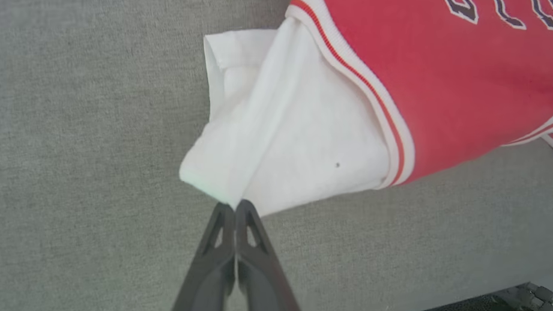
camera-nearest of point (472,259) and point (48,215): point (48,215)
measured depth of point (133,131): 16.1 centimetres
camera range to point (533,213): 21.7 centimetres
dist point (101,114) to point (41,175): 4.7 centimetres
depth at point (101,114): 15.6 centimetres
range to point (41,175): 14.7 centimetres
